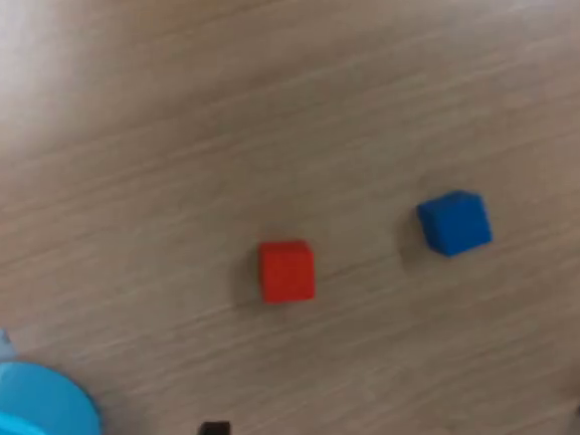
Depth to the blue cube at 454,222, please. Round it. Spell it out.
thirty-one centimetres
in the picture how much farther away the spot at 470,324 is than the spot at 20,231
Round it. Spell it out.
five centimetres
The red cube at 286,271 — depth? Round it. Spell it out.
thirty centimetres
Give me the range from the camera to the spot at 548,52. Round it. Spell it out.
thirty-four centimetres
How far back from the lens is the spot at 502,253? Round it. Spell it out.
thirty-five centimetres
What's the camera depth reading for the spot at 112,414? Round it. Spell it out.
thirty-two centimetres
